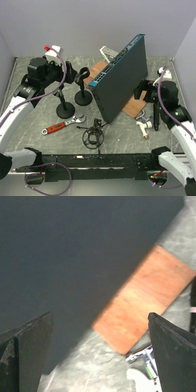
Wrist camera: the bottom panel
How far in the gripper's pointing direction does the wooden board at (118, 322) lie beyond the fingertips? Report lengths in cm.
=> Close to 10 centimetres.
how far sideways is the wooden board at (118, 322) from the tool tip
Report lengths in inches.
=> Roughly 1 inch right.
